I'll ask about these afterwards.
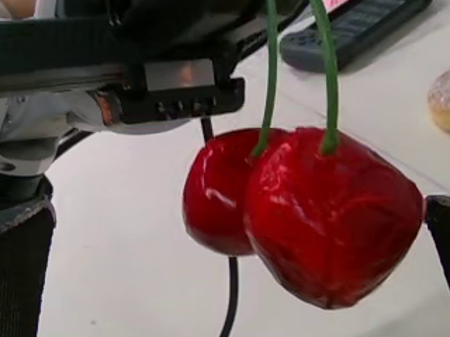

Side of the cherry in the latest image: right.
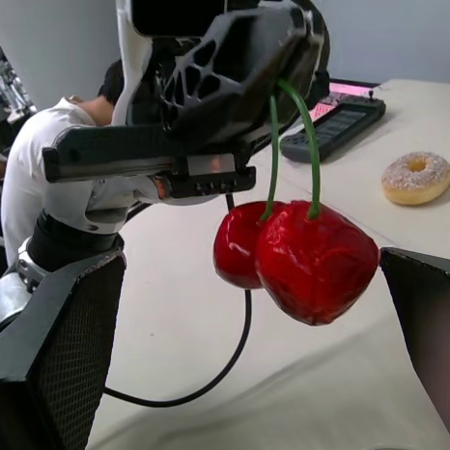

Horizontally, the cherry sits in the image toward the right.
